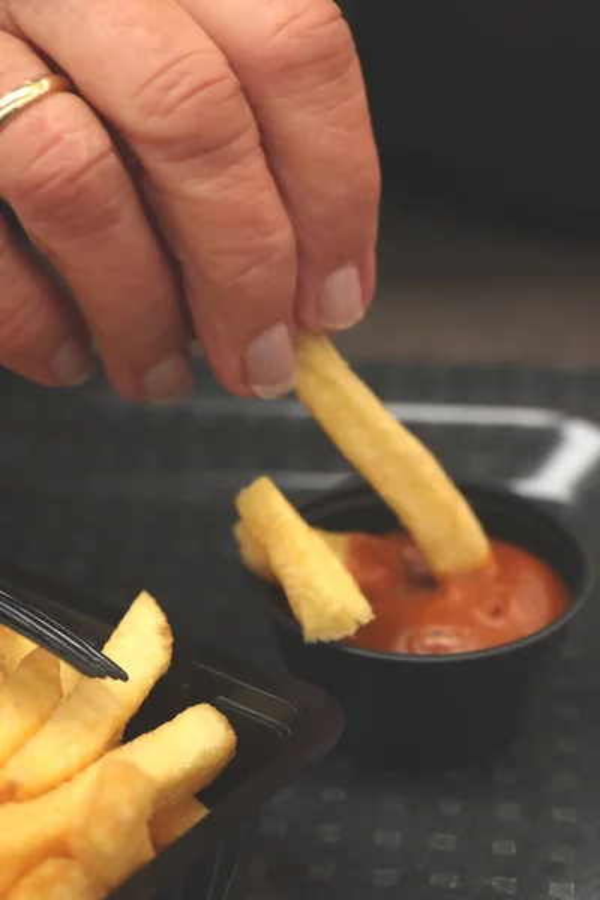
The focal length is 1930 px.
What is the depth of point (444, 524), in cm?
37.1
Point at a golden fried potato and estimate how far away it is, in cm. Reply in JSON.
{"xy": [389, 461], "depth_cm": 36.6}
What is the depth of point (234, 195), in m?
0.330
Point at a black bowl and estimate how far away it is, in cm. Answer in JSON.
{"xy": [432, 684], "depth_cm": 35.5}
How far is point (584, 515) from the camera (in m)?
0.444
